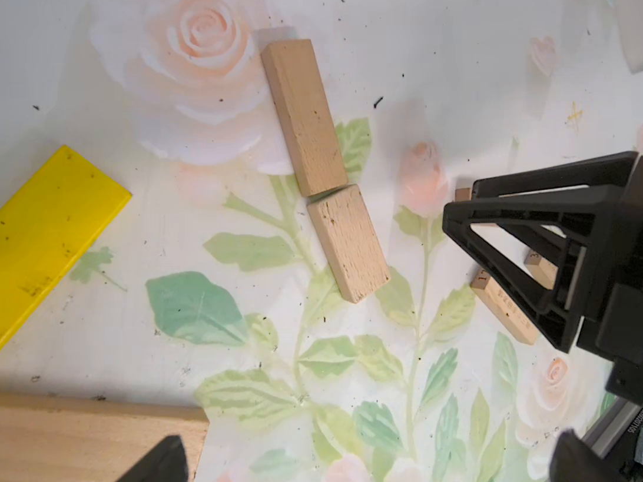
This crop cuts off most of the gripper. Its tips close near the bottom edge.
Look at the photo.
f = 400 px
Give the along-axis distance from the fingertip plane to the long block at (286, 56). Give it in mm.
159 mm
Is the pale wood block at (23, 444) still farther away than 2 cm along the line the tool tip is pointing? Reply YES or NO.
YES
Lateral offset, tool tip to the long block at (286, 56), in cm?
4.5 cm left
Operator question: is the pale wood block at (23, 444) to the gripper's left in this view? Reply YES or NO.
YES
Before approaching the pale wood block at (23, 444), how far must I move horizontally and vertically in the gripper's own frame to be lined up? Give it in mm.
132 mm left / 46 mm down
